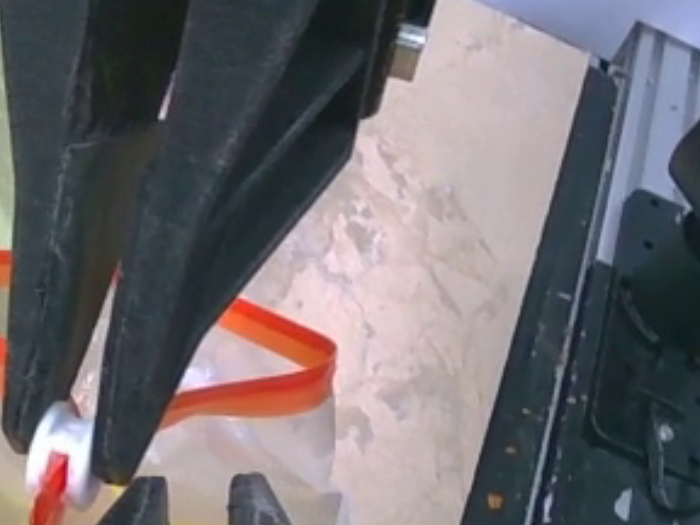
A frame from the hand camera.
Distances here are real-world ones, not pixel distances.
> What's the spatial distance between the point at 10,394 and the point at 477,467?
13.4 inches
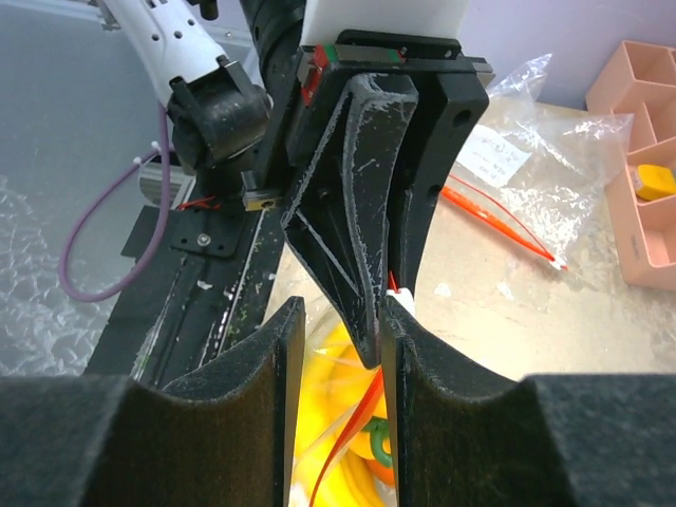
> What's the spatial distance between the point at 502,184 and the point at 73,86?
22.6 inches
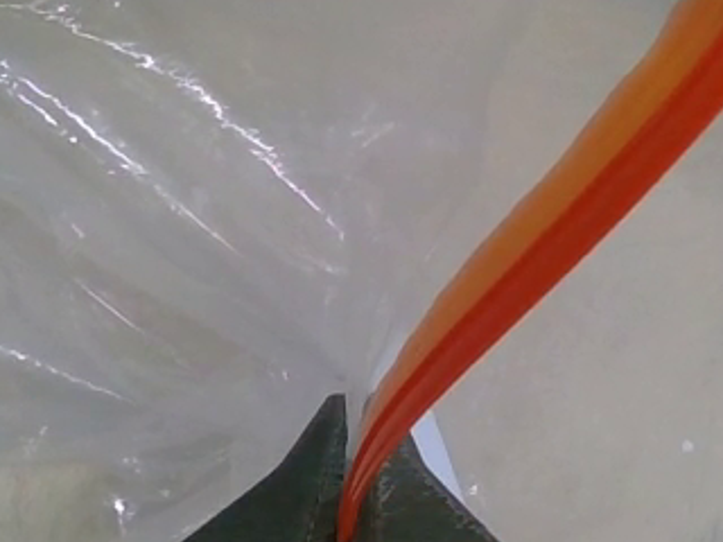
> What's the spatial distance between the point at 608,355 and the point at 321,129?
5.3 inches
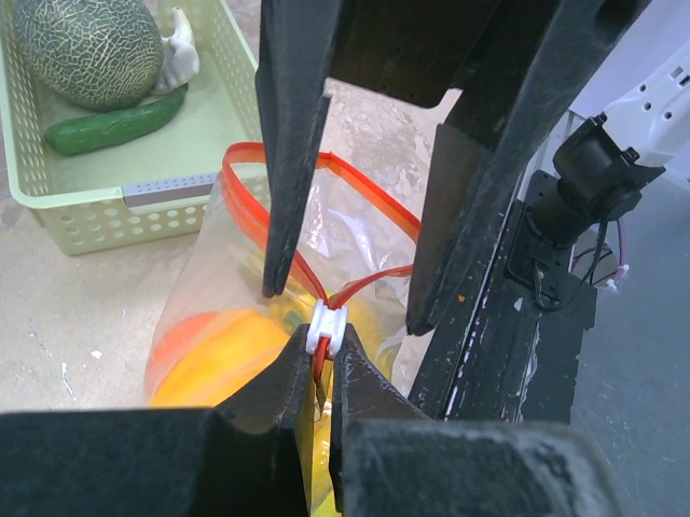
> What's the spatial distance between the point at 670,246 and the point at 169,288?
24.6 inches
